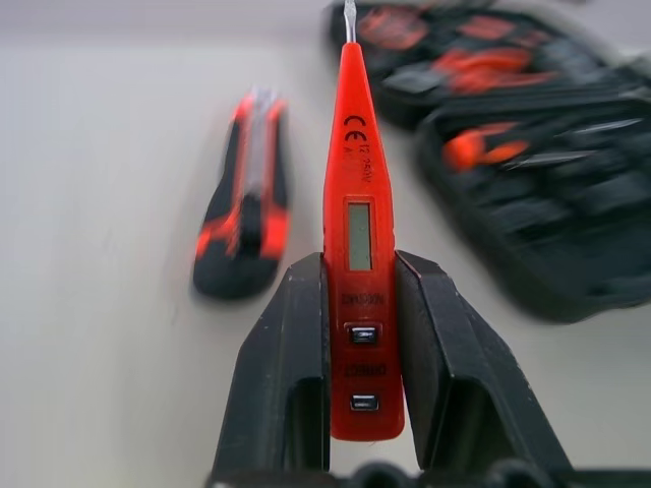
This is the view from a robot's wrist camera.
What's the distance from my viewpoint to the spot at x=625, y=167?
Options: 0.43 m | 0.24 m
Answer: 0.24 m
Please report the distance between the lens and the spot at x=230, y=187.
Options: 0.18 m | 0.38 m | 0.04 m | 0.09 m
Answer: 0.18 m
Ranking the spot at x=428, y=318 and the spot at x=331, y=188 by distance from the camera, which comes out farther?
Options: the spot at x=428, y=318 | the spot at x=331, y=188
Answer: the spot at x=331, y=188
